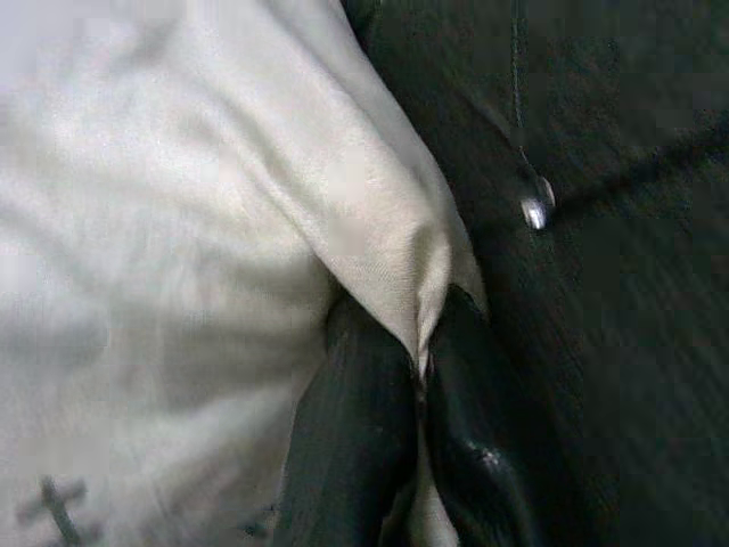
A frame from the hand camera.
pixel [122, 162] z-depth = 4 in
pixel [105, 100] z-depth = 4 in
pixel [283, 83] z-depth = 4 in
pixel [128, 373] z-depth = 3 in
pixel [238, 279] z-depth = 3 in
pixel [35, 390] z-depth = 3 in
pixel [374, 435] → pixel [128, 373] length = 2 in
